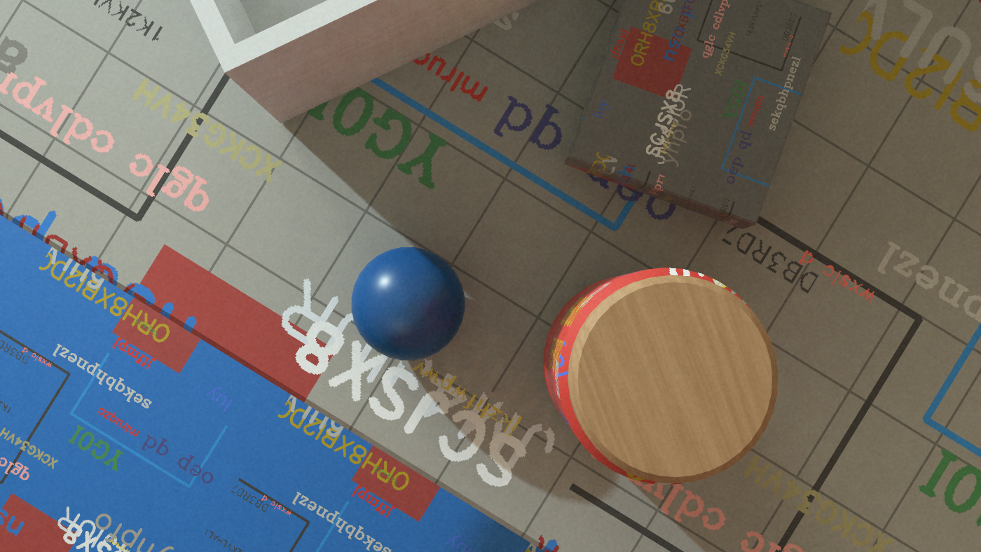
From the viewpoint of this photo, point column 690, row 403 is 419 mm away.
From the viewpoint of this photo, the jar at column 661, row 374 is 419 mm away.
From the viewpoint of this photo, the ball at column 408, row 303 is 514 mm away.
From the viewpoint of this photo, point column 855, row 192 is 555 mm away.
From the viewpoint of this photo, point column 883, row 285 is 555 mm away.
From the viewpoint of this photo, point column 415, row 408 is 553 mm away.
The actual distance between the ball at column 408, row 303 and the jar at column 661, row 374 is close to 122 mm.
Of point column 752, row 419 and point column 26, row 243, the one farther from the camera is point column 26, row 243.
